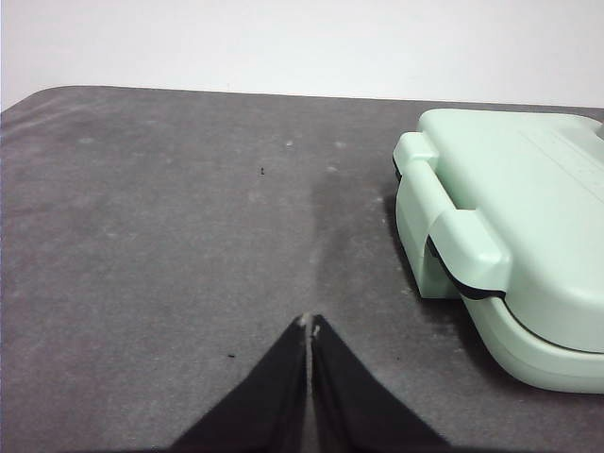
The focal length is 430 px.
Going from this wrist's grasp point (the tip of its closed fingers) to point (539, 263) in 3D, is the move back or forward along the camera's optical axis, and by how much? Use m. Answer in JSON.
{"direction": "forward", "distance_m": 0.082}

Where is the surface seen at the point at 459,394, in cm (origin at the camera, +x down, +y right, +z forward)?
(9.4, 8.4, 24.2)

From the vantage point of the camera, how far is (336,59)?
0.67 metres

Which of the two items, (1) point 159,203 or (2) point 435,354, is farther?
(1) point 159,203

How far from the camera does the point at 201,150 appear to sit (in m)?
0.49

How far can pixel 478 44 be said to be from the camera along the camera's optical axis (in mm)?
667

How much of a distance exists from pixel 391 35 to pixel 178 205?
44.9cm

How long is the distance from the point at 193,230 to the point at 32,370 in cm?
15.4

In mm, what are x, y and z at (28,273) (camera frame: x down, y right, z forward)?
(33, -199, 306)

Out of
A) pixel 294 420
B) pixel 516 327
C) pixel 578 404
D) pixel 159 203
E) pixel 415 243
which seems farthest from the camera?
pixel 159 203

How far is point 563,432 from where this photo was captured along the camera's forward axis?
0.23 meters

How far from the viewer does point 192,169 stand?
45.4 centimetres

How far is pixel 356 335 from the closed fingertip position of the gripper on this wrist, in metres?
0.16

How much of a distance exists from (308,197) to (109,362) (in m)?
0.23

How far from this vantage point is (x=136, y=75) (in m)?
0.67

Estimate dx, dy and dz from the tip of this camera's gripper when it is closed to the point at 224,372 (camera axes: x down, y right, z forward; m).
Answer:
(0.054, -0.050, 0.123)

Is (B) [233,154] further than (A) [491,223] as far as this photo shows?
Yes

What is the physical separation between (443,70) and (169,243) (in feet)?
1.77

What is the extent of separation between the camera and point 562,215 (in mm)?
238

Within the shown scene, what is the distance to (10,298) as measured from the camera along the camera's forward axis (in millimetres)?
284

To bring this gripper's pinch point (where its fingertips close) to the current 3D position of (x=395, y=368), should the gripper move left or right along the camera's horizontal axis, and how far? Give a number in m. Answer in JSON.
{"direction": "right", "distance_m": 0.050}

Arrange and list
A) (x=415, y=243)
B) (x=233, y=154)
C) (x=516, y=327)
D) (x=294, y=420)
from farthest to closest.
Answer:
(x=233, y=154)
(x=415, y=243)
(x=516, y=327)
(x=294, y=420)

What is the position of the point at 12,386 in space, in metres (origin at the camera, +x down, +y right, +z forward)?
(0.086, -0.160, 0.231)

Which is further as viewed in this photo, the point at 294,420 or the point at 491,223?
the point at 491,223

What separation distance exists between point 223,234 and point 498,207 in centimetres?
21.3

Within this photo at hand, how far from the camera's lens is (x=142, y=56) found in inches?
25.79

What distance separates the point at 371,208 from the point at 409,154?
0.09 m
